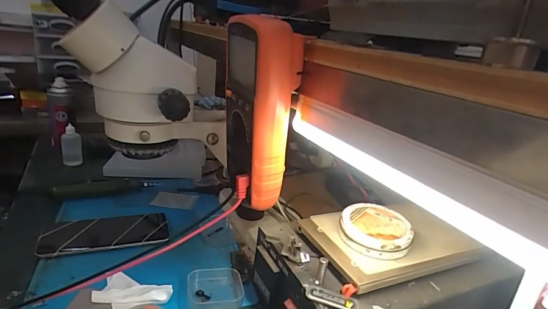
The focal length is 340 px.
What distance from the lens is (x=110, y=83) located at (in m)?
0.37

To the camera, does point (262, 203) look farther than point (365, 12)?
Yes

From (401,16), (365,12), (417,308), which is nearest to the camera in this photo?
(401,16)

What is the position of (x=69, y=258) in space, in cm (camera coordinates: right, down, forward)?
(-26.2, 13.3, 43.6)

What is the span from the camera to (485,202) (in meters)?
0.17

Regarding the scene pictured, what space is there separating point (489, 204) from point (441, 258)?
21.5 centimetres

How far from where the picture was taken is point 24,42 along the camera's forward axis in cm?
106.1

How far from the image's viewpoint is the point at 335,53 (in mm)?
271

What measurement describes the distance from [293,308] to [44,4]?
110.9cm

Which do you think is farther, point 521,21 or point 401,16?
point 401,16

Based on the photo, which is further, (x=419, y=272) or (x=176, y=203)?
(x=176, y=203)

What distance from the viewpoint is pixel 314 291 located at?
30.7cm

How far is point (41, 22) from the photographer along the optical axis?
1018mm

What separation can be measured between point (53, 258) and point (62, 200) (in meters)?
0.16

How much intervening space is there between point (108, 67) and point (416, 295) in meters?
0.39

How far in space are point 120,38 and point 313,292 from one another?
318mm

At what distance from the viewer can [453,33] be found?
0.21 m

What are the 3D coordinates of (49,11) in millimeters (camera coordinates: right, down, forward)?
(-653, -414, 992)

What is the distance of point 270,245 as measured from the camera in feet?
1.26

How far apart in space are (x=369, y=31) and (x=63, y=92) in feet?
2.35

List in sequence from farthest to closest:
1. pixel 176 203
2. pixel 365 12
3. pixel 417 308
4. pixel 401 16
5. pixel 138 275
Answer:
pixel 176 203
pixel 138 275
pixel 417 308
pixel 365 12
pixel 401 16

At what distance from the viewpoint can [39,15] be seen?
1011 millimetres

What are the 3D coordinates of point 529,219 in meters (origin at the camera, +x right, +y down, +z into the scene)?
(0.115, 0.029, 0.156)
